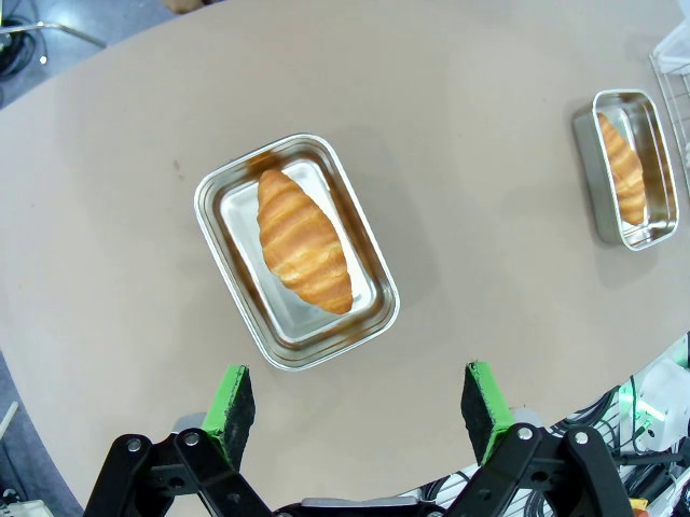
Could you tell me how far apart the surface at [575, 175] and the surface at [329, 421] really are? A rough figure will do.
395 mm
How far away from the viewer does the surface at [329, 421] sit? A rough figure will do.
390 mm
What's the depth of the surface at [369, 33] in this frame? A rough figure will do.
360 mm
